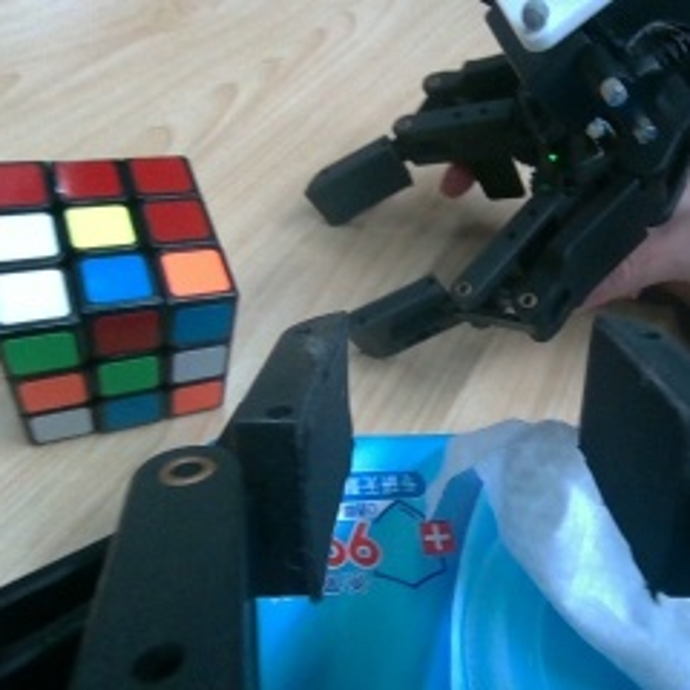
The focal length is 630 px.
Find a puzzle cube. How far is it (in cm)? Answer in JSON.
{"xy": [104, 265], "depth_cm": 15.5}
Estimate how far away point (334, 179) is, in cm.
24.9
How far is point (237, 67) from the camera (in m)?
0.314
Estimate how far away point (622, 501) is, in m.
0.090
